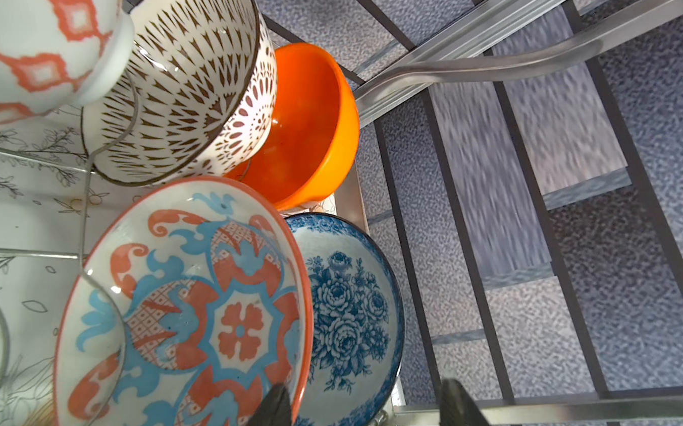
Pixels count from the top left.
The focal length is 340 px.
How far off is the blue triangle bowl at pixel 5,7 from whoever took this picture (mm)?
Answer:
Estimated at 101 millimeters.
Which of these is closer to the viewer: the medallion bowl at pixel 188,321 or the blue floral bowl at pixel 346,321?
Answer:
the medallion bowl
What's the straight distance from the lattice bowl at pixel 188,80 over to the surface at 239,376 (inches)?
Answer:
I get 6.7 inches.
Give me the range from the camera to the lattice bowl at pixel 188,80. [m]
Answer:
About 0.222 meters.
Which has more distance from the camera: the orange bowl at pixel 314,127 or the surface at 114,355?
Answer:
That would be the orange bowl at pixel 314,127.
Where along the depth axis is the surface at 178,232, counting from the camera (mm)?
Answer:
I'd estimate 171 millimeters.
